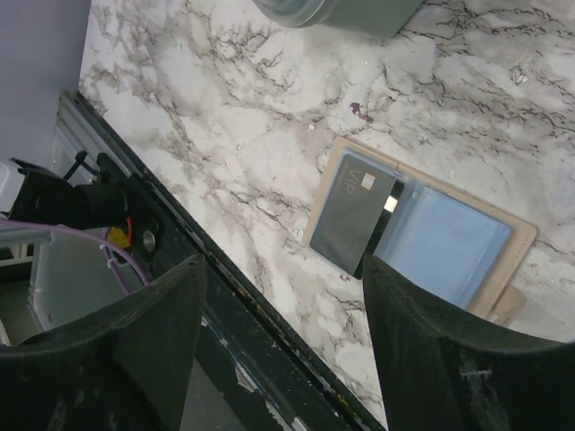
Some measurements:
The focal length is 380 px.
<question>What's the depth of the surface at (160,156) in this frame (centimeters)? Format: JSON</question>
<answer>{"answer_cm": 50.2}</answer>
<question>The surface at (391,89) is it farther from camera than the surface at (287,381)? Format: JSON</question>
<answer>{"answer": false}</answer>
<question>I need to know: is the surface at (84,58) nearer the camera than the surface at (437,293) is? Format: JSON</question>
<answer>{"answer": false}</answer>
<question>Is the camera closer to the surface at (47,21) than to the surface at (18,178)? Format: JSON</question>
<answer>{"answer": false}</answer>
